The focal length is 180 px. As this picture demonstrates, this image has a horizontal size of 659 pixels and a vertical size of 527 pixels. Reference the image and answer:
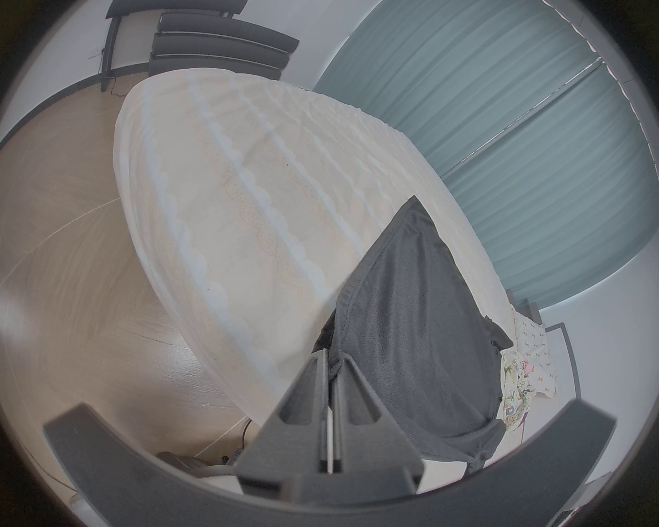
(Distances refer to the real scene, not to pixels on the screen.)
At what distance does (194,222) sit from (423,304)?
26.8cm

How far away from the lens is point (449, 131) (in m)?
1.08

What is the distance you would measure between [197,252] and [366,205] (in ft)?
0.74

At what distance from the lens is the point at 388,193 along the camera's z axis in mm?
324

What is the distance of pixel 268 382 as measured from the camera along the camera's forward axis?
0.11 m

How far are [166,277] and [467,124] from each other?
1882 millimetres

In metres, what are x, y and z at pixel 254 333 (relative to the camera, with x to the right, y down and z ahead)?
(-0.051, 0.048, 0.112)

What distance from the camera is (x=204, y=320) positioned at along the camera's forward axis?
10.9cm

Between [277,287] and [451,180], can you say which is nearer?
[277,287]

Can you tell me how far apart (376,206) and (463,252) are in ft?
1.48

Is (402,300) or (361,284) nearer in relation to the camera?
(361,284)

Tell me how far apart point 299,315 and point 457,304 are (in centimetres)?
31.5

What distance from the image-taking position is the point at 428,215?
35.8 centimetres

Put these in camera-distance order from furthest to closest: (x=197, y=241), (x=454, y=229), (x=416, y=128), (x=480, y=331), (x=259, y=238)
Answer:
(x=416, y=128), (x=454, y=229), (x=480, y=331), (x=259, y=238), (x=197, y=241)

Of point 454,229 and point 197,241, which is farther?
point 454,229

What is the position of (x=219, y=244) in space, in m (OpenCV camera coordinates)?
(-0.082, -0.014, 0.120)

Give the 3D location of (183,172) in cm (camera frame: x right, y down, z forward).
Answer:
(-12.8, -8.0, 12.0)

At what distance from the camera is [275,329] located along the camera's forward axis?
119mm

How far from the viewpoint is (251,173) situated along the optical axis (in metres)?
0.16

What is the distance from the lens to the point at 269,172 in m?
0.17

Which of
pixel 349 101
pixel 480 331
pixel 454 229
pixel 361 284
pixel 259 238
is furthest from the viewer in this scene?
pixel 349 101

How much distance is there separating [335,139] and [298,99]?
0.533ft

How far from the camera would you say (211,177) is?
0.432ft
